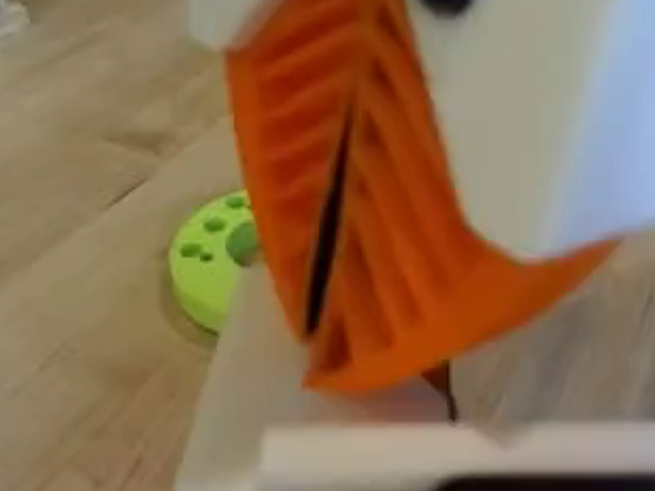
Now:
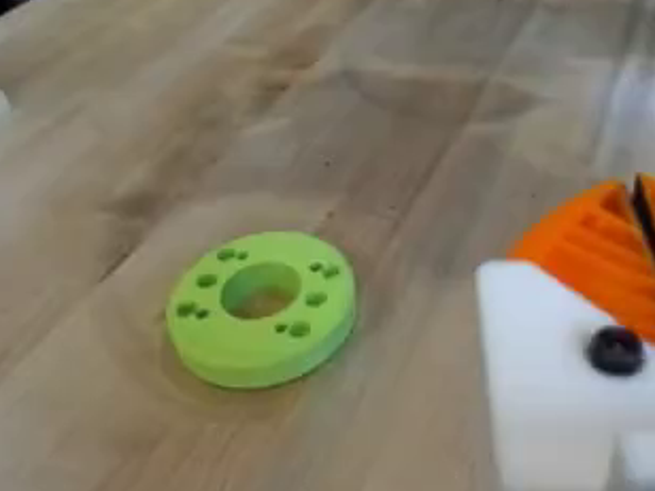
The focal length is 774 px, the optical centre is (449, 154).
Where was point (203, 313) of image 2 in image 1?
[207, 257]
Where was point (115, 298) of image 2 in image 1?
[118, 229]
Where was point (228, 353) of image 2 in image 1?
[229, 300]
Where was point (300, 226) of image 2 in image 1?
hidden
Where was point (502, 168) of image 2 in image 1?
hidden
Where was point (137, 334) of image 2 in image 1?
[136, 267]
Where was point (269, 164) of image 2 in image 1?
hidden
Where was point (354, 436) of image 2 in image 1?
hidden
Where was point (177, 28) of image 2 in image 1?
out of view
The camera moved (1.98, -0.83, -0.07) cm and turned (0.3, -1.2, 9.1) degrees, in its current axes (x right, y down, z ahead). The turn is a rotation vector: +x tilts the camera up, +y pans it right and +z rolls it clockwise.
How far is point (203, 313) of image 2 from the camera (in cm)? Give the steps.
Match in image 1: (207, 257)
Lens distortion: small
With the camera's turn undone = (207, 257) rotated by (-0.3, 1.2, -9.1) degrees = (244, 296)
Disparity in x = 244 - 203 = 41 px
Pixels from centre = 244 - 449 = -205 px
Depth = (focal length · move right - pixels from centre · move ahead) / disparity = (774 · 1.98 - (-205) · (-0.07)) / 41 = (1532.52 - 14.35) / 41 = 1518.17 / 41 = 37.0 cm
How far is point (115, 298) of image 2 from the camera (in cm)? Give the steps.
Match in image 1: (118, 229)
Lens distortion: small
With the camera's turn undone = (118, 229) rotated by (-0.3, 1.2, -9.1) degrees = (153, 282)
Disparity in x = 153 - 115 = 38 px
Pixels from centre = 153 - 449 = -296 px
Depth = (focal length · move right - pixels from centre · move ahead) / disparity = (774 · 1.98 - (-296) · (-0.07)) / 38 = (1532.52 - 20.72) / 38 = 1511.8 / 38 = 39.8 cm
